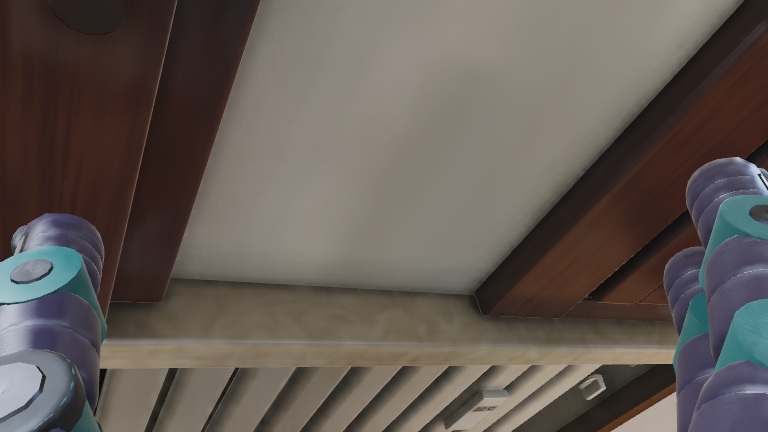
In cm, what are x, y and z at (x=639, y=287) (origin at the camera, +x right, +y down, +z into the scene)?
(20.6, 5.8, 48.8)

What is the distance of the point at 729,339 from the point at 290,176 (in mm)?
286

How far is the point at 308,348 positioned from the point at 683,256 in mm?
310

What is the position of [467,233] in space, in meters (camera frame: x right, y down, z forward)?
(0.058, 0.012, 0.423)

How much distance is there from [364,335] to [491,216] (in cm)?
12.0

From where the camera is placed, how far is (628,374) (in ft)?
2.749

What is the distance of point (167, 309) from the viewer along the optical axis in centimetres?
37.0

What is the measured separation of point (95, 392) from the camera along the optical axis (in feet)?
0.288

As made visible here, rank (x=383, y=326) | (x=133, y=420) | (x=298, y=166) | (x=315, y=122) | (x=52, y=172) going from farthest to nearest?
(x=133, y=420) > (x=383, y=326) > (x=298, y=166) > (x=315, y=122) > (x=52, y=172)

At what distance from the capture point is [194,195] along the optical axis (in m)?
0.303

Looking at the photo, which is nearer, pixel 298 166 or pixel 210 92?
pixel 210 92

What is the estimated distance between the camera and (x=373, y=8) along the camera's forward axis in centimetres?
26.8

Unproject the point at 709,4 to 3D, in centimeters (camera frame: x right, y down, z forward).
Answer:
(16.7, -10.8, 31.0)

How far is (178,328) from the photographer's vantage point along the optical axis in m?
0.365

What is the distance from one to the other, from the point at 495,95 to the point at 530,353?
0.244m

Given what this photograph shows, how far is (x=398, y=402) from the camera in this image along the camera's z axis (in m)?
0.718

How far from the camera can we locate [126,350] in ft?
1.139

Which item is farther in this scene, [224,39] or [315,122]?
[315,122]

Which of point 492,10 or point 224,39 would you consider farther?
point 492,10

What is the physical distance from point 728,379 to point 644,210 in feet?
1.218

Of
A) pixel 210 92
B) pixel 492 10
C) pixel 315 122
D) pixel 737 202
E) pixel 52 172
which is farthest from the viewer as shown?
pixel 315 122

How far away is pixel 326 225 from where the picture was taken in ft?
1.247
